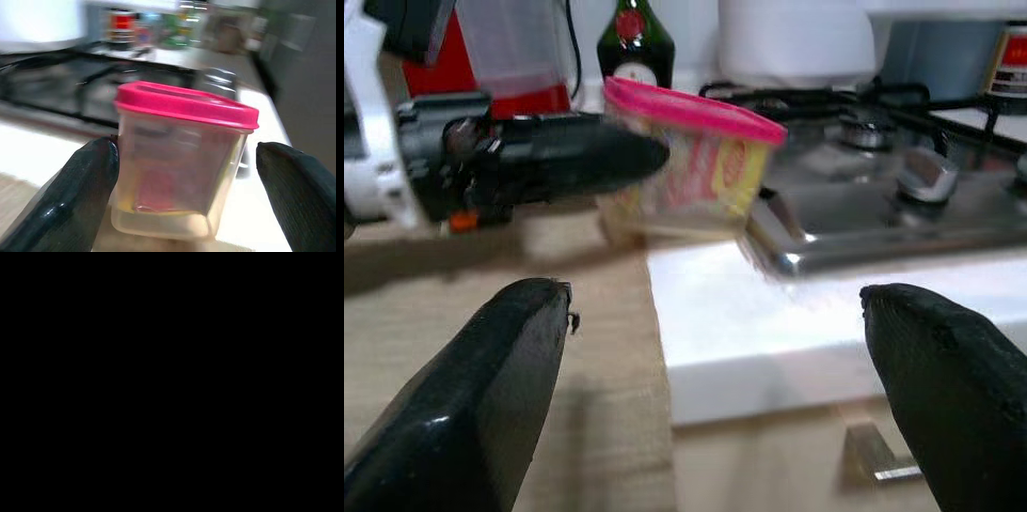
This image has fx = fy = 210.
Distance of the pink lid at (185, 104) from the lens?
[A] 8.5 centimeters
[B] 18.4 centimeters
[C] 12.5 centimeters
Answer:
[A]
Judge whether the spot at (82, 186) lies more than 2.5 centimeters away from the camera.
[A] Yes
[B] No
Answer:
[A]
Q: distance between the spot at (209, 166) and the pink lid at (185, 104)?
[A] 3.3 centimeters
[B] 1.6 centimeters
Answer:
[A]
What's the range from the camera to the spot at (274, 162)?
[A] 14.1 centimeters
[B] 8.5 centimeters
[C] 23.3 centimeters
Answer:
[B]
Check whether the distance from the camera to the spot at (209, 166) is below 5 centimeters.
[A] Yes
[B] No
Answer:
[B]
How long would a straight line from the spot at (88, 230) to the spot at (156, 120) be?
[A] 2.6 centimeters
[B] 1.4 centimeters
[C] 8.1 centimeters
[D] 4.5 centimeters
Answer:
[D]
Of the spot at (176, 240) and the spot at (88, 230), which lies nearer to the camera?
[A] the spot at (176, 240)
[B] the spot at (88, 230)
Answer:
[B]
